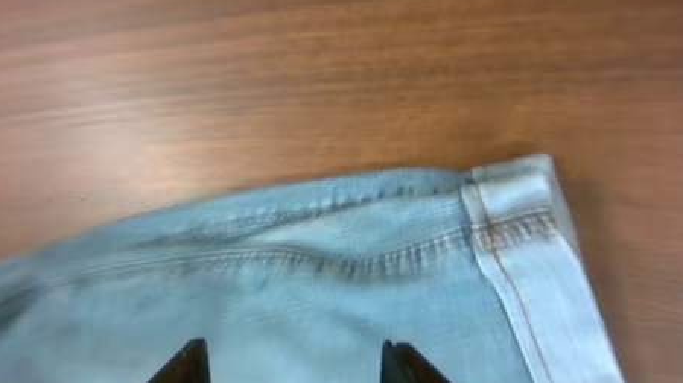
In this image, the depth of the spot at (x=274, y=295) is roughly 25.9 centimetres.
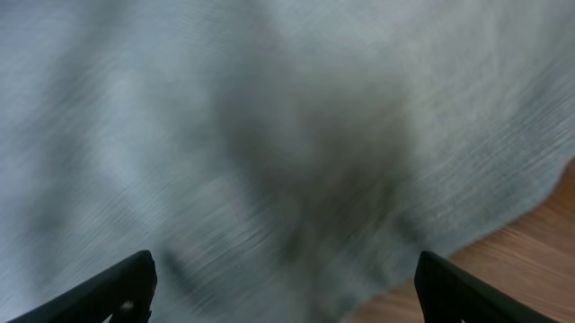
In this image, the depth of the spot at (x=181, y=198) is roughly 11.9 centimetres.
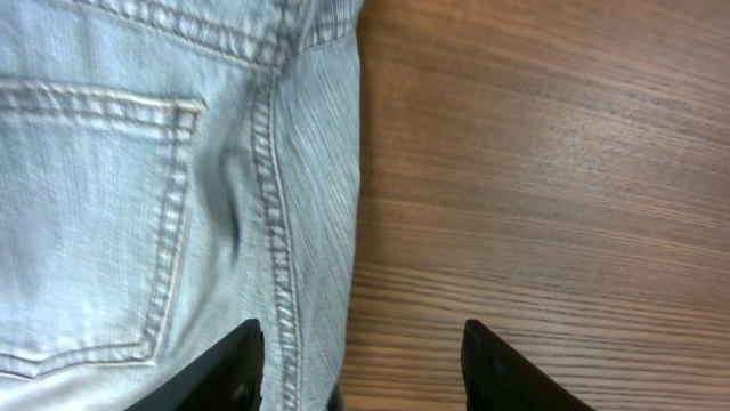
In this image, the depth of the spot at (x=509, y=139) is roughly 19.7 centimetres.
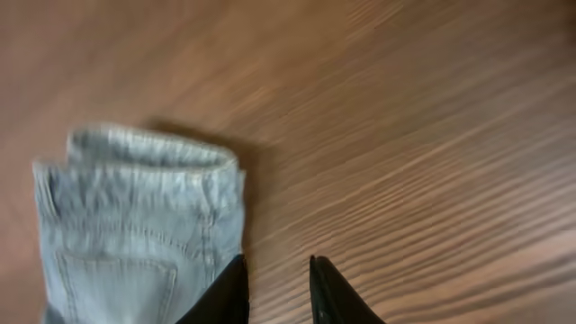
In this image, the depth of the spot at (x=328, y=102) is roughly 27.5 centimetres.
